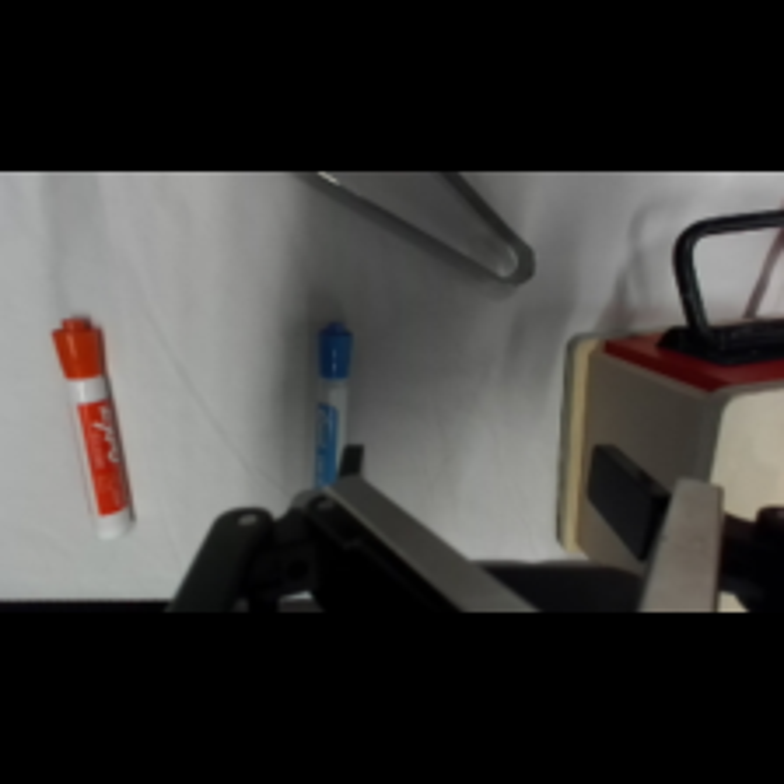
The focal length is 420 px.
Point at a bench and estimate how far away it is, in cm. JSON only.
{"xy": [211, 264], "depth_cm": 21.6}
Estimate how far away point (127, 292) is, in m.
0.21
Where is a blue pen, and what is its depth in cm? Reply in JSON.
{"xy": [330, 400], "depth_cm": 23.6}
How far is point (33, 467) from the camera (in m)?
0.24
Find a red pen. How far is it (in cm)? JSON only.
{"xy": [96, 425], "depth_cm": 22.7}
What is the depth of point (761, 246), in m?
0.26
